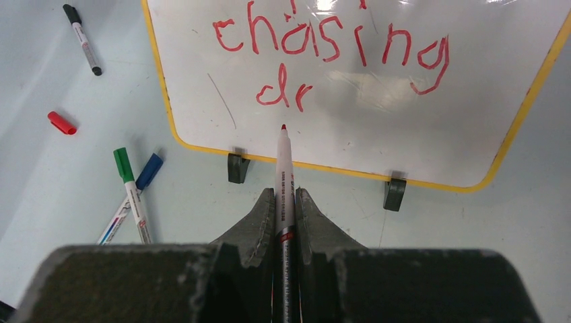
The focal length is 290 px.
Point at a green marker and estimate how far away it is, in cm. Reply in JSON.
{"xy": [122, 158], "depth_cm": 30.8}
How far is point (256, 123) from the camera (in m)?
0.271
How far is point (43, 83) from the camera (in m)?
0.392
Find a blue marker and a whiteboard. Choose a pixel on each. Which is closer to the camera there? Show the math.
Blue marker: pixel (153, 165), depth ≈ 31.7 cm
Whiteboard: pixel (397, 81), depth ≈ 22.1 cm
Comparison: 22.1 < 31.7
Closer: whiteboard
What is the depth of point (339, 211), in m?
0.282
